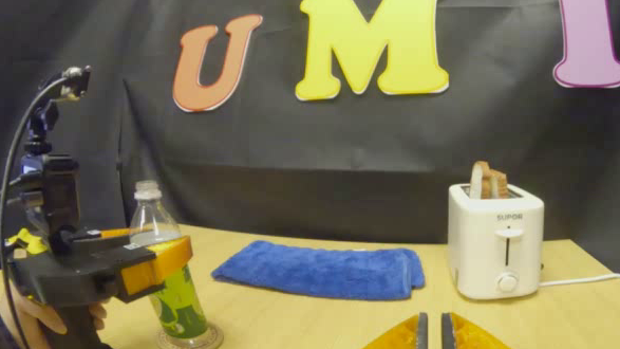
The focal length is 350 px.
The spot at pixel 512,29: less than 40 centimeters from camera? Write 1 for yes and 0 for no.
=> 0
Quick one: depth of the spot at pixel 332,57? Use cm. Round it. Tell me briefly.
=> Estimated at 78 centimeters.
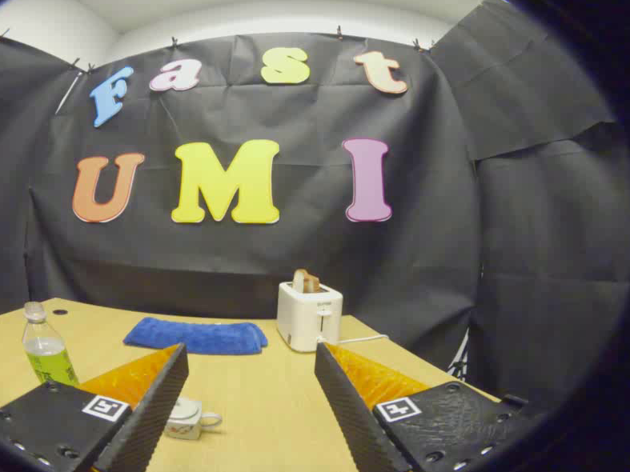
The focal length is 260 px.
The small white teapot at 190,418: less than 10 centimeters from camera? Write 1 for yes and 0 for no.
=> 0
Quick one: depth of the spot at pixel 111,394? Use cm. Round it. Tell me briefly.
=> Estimated at 6 centimeters.
